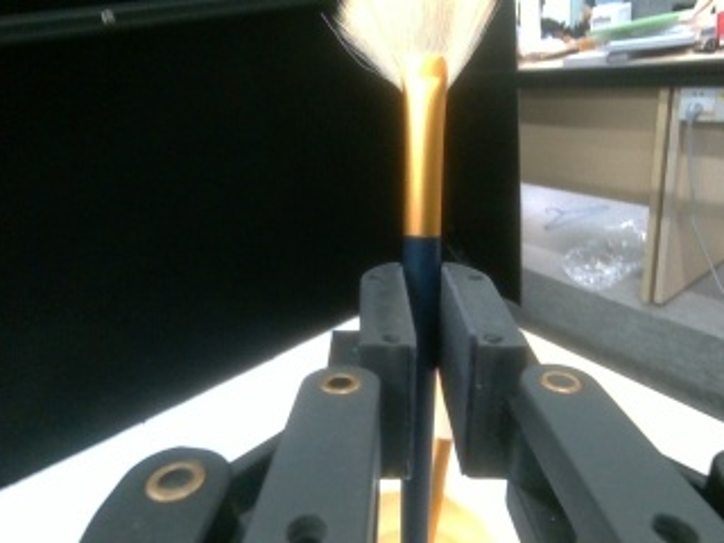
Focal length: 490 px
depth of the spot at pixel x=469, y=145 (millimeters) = 1256
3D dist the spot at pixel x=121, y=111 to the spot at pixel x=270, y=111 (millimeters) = 180
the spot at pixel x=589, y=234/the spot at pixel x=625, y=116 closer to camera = spot at pixel x=625, y=116
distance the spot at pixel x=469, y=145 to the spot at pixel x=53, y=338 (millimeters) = 1014
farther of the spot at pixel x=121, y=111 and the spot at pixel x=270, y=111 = spot at pixel x=270, y=111
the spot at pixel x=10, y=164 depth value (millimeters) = 514
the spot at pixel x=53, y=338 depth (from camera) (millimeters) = 570
